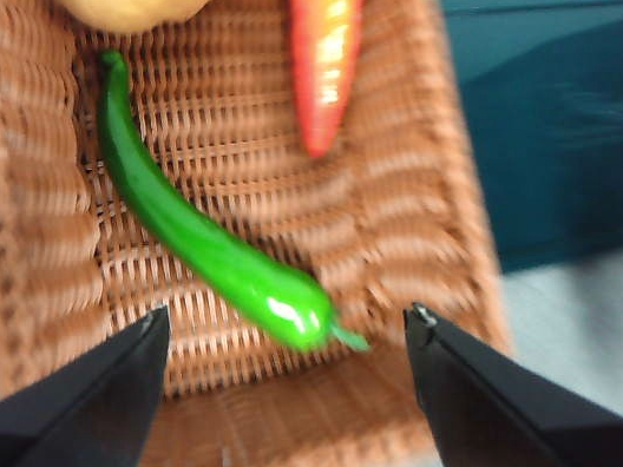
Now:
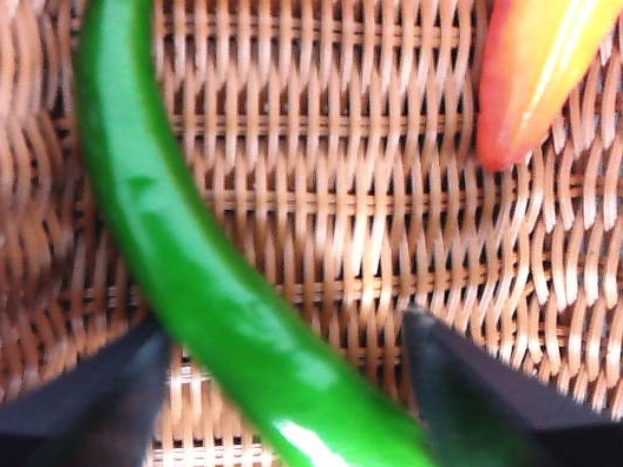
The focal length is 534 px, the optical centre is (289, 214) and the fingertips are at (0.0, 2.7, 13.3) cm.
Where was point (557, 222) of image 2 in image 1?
[360, 182]
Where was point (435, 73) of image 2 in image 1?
[278, 115]
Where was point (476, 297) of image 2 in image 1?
[329, 230]
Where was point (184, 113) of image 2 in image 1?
[149, 153]
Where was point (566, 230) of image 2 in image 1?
[365, 185]
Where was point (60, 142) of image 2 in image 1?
[87, 176]
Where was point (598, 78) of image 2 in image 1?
[359, 101]
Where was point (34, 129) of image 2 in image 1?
[76, 170]
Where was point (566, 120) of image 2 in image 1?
[351, 128]
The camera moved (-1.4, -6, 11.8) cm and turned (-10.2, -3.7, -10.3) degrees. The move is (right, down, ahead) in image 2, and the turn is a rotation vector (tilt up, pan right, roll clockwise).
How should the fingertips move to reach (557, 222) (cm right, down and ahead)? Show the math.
Same point in image 1: (360, 182)
Lens distortion: small
Corrected for the turn = (360, 182) rotated by (10.2, 3.7, 10.3) degrees = (411, 101)
Disparity in x = 411 - 557 = -146 px
Pixels from centre = 411 - 289 = 122 px
Depth = (focal length × move right - pixels from centre × move ahead) / disparity = (534 × (-1.4) - 122 × 11.8) / (-146) = (-747.6 - 1439.6) / (-146) = -2187.2 / (-146) = 15.0 cm
Right of the camera = (x - centre x) × depth / focal length = (557 - 289) × 15.0 / 534 = 7.5 cm
Down from the camera = (y - centre y) × depth / focal length = (222 - 214) × 15.0 / 534 = 0.2 cm
Offset = (right, down, depth) - fingertips = (7.5, 0.2, 15.0) - (0.0, 2.7, 13.3) = (7.5, -2.5, 1.7) cm
Is that point where the fingertips would close? no
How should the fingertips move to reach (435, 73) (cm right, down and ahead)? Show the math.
Same point in image 1: (278, 115)
Lens distortion: small
Corrected for the turn = (278, 115) rotated by (10.2, 3.7, 10.3) degrees = (340, 15)
Disparity in x = 340 - 435 = -95 px
Pixels from centre = 340 - 289 = 51 px
Depth = (focal length × move right - pixels from centre × move ahead) / disparity = (534 × (-1.4) - 51 × 11.8) / (-95) = (-747.6 - 601.8) / (-95) = -1349.4 / (-95) = 14.2 cm
Right of the camera = (x - centre x) × depth / focal length = (435 - 289) × 14.2 / 534 = 3.9 cm
Down from the camera = (y - centre y) × depth / focal length = (73 - 214) × 14.2 / 534 = -3.7 cm
Offset = (right, down, depth) - fingertips = (3.9, -3.7, 14.2) - (0.0, 2.7, 13.3) = (3.9, -6.4, 0.9) cm
Is that point where the fingertips would close? no
